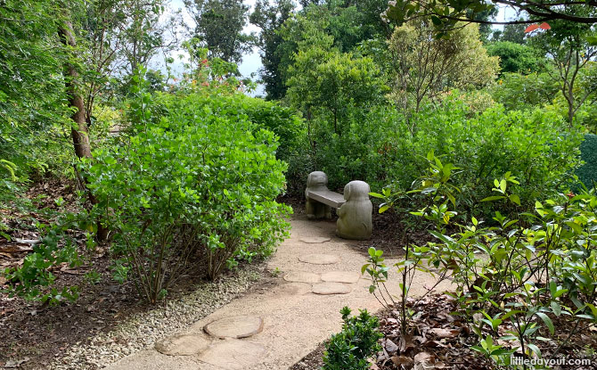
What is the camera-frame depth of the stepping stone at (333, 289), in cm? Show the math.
Opposite edges: (311, 288), (351, 288)
Actual span parallel to the image plane ≈ 35.4 cm
Apparent span = 351 - 311 = 40 px
Focal length ≈ 430 px
Distance = focal length · actual span / apparent span = 430 · 35.4 / 40 = 380.6 cm
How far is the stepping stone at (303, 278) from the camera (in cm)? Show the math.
Opposite edges: (283, 276), (320, 278)
Actual span parallel to the image plane ≈ 35.5 cm
Apparent span = √((320 - 283)² + (278 - 276)²) = 37 px
Distance = focal length · actual span / apparent span = 430 · 35.5 / 37 = 412.6 cm
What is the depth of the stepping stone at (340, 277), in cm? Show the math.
Opposite edges: (321, 275), (359, 278)
Actual span parallel to the image plane ≈ 36.8 cm
Apparent span = √((359 - 321)² + (278 - 275)²) = 38 px
Distance = focal length · actual span / apparent span = 430 · 36.8 / 38 = 416.4 cm
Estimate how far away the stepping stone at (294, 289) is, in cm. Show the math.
Opposite edges: (273, 289), (309, 289)
Actual span parallel to the image plane ≈ 32.2 cm
Apparent span = 309 - 273 = 36 px
Distance = focal length · actual span / apparent span = 430 · 32.2 / 36 = 384.6 cm
